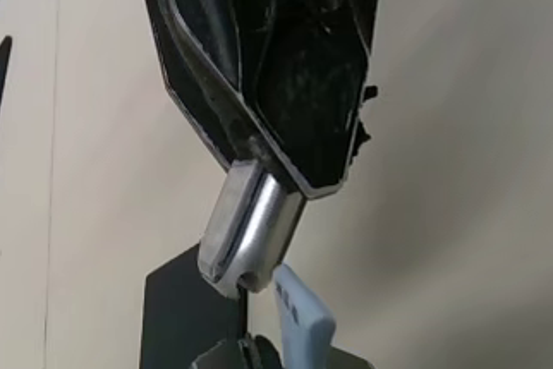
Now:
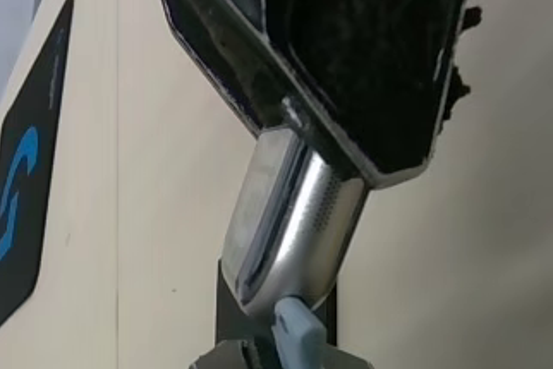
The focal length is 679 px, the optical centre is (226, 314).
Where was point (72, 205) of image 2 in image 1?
[5, 230]
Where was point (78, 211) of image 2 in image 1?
[10, 236]
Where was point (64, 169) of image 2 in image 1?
out of view
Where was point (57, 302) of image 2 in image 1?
out of view
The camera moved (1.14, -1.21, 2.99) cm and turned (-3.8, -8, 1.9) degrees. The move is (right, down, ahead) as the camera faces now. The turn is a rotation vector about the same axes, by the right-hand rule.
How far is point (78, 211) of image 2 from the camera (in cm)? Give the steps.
Match in image 1: (10, 236)
Lens distortion: small
Corrected for the turn = (10, 236) rotated by (3.8, 8, -1.9) degrees = (106, 199)
Disparity in x = 106 - 78 = 28 px
Pixels from centre = 106 - 226 = -120 px
Depth = (focal length * move right - pixels from centre * move ahead) / disparity = (679 * 1.14 - (-120) * 2.99) / 28 = (774.06 - (-358.8)) / 28 = 1132.86 / 28 = 40.5 cm
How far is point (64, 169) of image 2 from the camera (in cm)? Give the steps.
Match in image 1: out of view, so can't triangulate
Depth: about 44.8 cm
